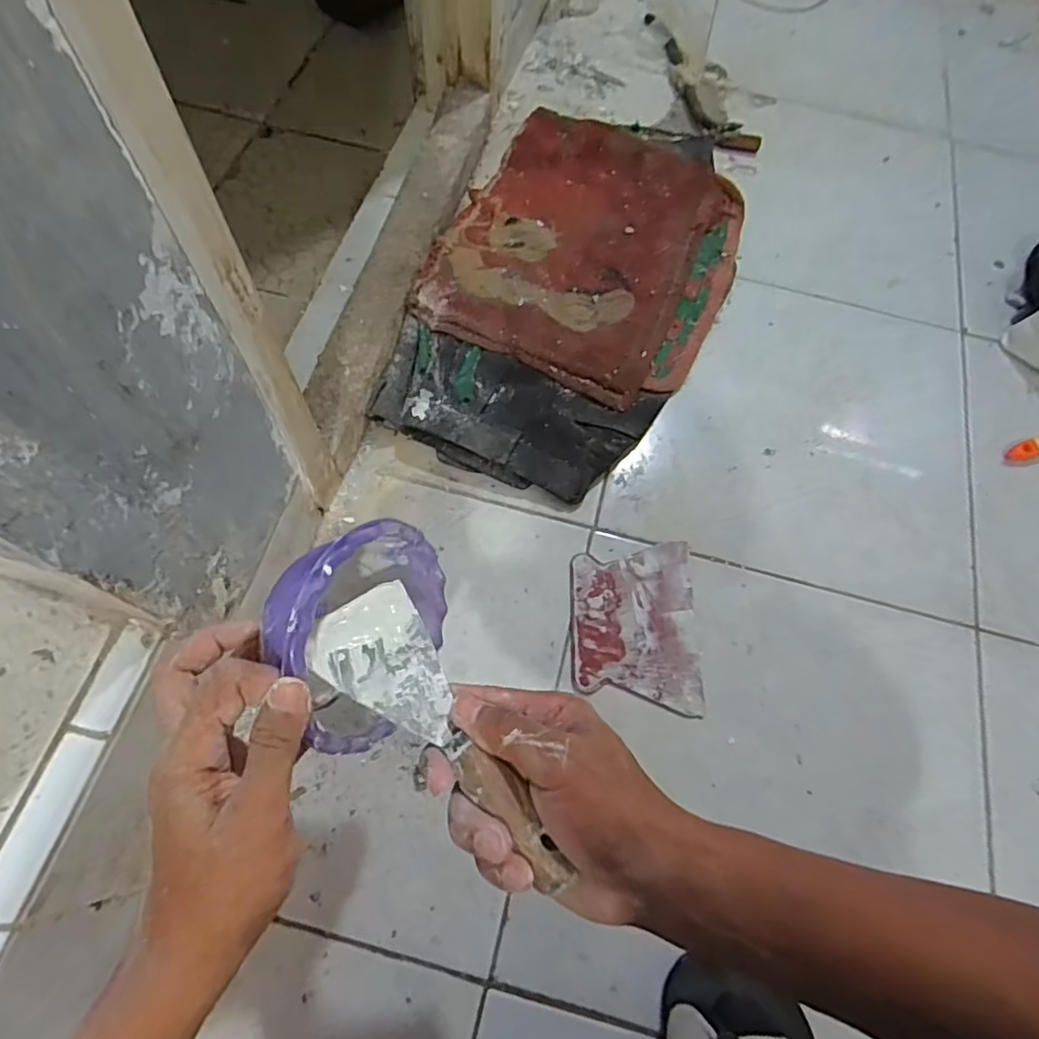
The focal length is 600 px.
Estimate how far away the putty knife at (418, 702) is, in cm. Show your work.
Edge pixels: (362, 593), (550, 896)
Physical span across the line of sight ≈ 17.9 cm
Span in pixels = sqrt((550 - 362)^2 + (896 - 593)^2) = 357 px
Distance = focal length * physical span / span in pixels = 600 * 17.9 / 357 = 30.1 cm
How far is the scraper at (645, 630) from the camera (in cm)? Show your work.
Edge pixels: (681, 542), (681, 716)
Physical span across the line of sight ≈ 17.2 cm
Span in pixels = 716 - 542 = 174 px
Distance = focal length * physical span / span in pixels = 600 * 17.2 / 174 = 59.3 cm
